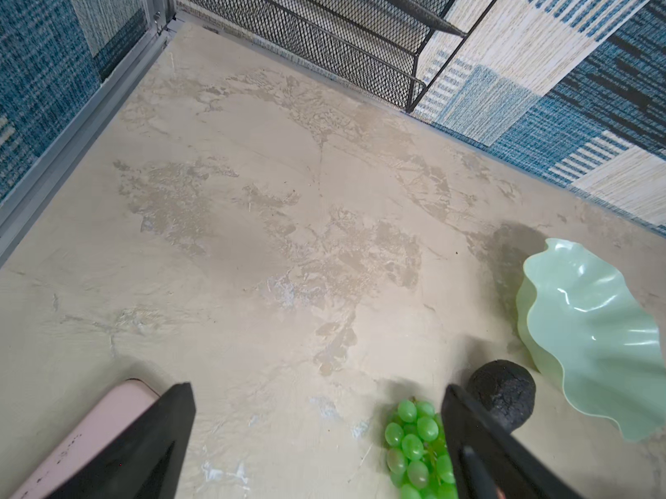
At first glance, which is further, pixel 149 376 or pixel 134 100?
pixel 134 100

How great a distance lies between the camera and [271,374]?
279mm

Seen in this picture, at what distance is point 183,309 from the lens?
27.2cm

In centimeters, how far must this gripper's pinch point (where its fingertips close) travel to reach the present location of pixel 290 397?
20.6

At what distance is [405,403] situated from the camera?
0.949ft

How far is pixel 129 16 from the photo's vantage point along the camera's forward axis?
1.272 ft

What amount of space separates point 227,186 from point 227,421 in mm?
237

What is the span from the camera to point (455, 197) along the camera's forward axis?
1.549 feet

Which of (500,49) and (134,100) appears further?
(500,49)

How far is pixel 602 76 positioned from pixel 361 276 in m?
0.483

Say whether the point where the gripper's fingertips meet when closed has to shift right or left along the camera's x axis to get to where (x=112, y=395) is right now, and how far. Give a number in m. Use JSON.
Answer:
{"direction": "left", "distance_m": 0.162}

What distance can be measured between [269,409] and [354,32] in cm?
47.8

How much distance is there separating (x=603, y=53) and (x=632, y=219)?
0.422 metres

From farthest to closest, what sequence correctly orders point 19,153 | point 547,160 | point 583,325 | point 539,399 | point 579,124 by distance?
point 547,160 → point 579,124 → point 583,325 → point 539,399 → point 19,153

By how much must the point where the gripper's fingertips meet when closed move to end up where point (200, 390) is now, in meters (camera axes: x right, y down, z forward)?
(-0.115, 0.073, 0.158)

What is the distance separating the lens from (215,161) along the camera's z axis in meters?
0.342

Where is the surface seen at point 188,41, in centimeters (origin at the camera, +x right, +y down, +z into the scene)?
(-21.7, -29.2, 39.8)

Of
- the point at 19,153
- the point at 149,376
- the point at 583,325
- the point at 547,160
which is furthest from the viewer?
the point at 547,160

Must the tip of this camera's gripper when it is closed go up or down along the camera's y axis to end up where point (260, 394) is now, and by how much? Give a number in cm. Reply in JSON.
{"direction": "down", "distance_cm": 8.2}

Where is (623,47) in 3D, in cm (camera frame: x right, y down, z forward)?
(41.3, -27.0, 41.8)

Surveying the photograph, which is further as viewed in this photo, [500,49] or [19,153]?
[500,49]

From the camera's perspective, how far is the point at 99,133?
0.304 meters

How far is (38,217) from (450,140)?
23.50 inches

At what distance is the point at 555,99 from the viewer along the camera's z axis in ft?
1.603

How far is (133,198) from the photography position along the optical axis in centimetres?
29.1

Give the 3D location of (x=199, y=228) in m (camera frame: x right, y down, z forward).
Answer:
(-0.151, -0.023, 0.306)

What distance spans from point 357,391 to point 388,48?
1.458 feet
